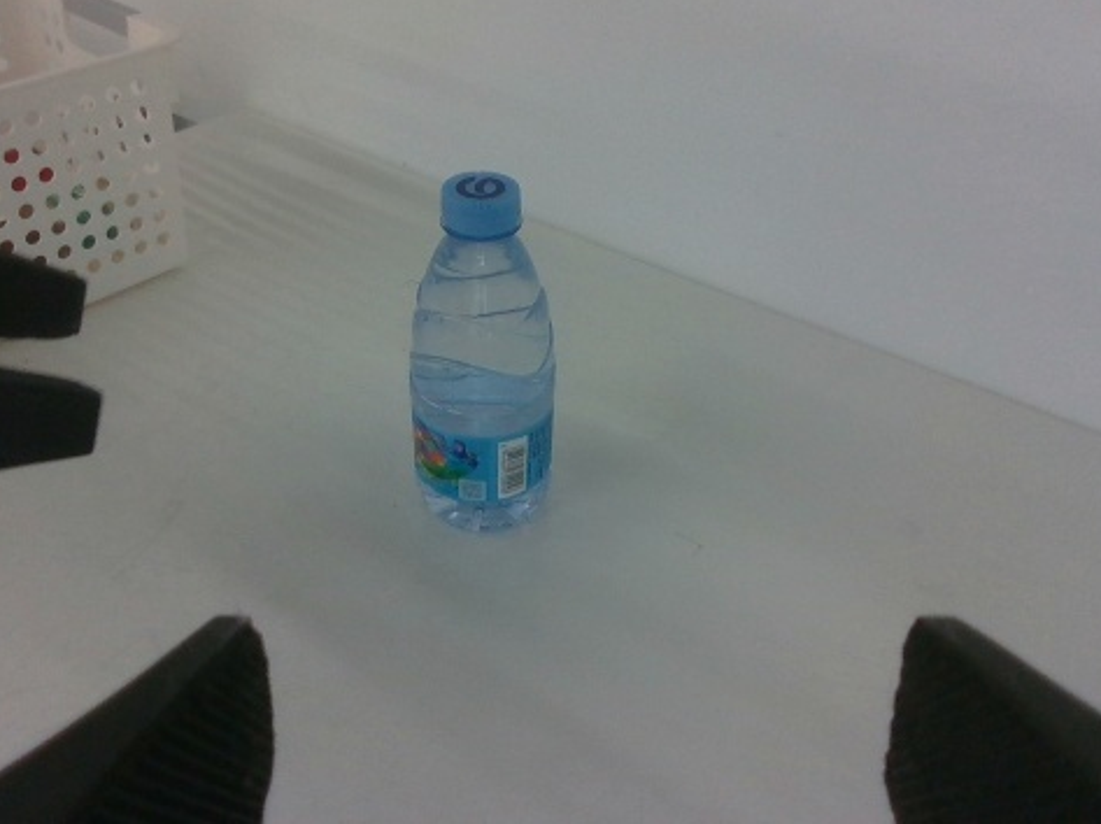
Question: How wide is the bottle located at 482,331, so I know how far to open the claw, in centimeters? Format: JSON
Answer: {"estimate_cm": 5.9}

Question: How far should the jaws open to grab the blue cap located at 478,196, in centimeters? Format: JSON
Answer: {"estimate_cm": 3.0}

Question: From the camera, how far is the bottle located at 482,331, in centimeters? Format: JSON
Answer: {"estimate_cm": 42.7}

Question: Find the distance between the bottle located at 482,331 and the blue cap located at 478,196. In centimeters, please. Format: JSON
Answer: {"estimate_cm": 5.5}

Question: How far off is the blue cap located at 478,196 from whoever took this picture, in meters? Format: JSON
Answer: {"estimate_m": 0.405}

